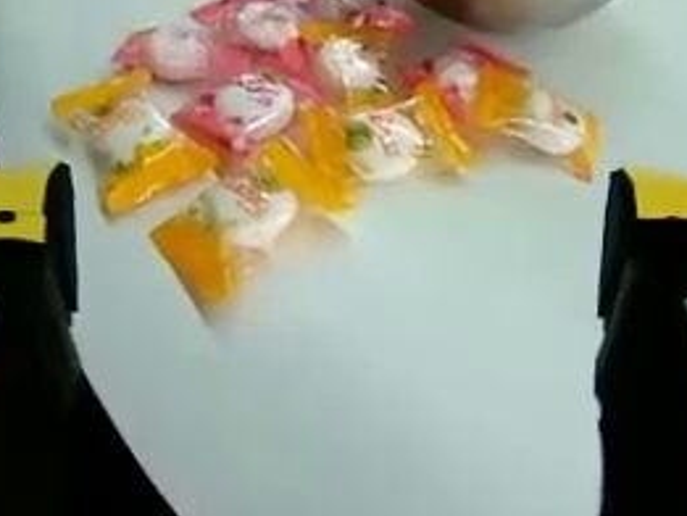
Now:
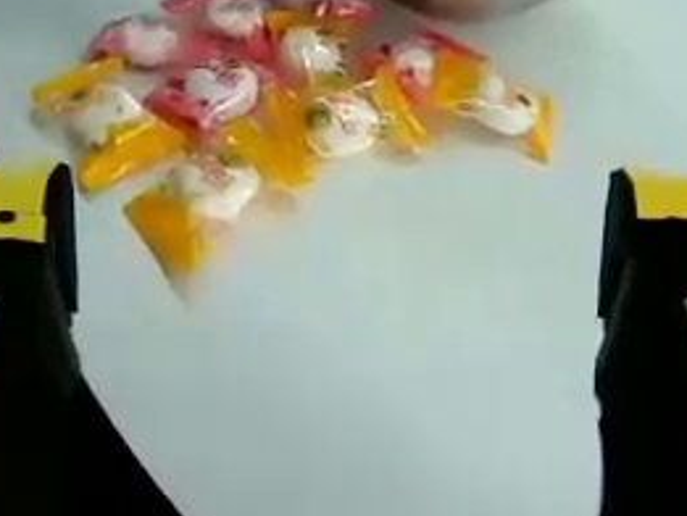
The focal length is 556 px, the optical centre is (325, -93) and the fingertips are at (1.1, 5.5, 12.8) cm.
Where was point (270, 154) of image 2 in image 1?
[307, 176]
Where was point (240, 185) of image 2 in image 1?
[277, 211]
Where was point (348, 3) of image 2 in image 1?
[387, 15]
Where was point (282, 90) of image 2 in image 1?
[320, 107]
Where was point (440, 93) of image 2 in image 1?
[485, 111]
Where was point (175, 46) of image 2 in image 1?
[204, 59]
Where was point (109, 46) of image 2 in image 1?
[134, 58]
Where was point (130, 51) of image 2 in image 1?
[157, 64]
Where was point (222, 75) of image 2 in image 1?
[255, 90]
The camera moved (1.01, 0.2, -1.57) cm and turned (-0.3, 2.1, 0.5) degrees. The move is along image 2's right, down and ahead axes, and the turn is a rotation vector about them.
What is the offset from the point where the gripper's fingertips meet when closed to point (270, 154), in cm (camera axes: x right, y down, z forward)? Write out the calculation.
Same point in image 1: (307, 176)
Lens distortion: too large to triangulate
Estimated depth ≈ 22.8 cm
Right of the camera ≈ -2.4 cm
Down from the camera ≈ 10.9 cm
Offset = (right, down, depth) - fingertips = (-2.4, 10.9, 22.8) - (1.1, 5.5, 12.8) = (-3.5, 5.4, 10.0) cm
Between the fingers? no
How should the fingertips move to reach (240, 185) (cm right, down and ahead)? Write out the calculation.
Same point in image 1: (277, 211)
Lens distortion: too large to triangulate
Estimated depth ≈ 20.3 cm
Right of the camera ≈ -3.4 cm
Down from the camera ≈ 11.3 cm
Offset = (right, down, depth) - fingertips = (-3.4, 11.3, 20.3) - (1.1, 5.5, 12.8) = (-4.5, 5.8, 7.5) cm
Between the fingers? no
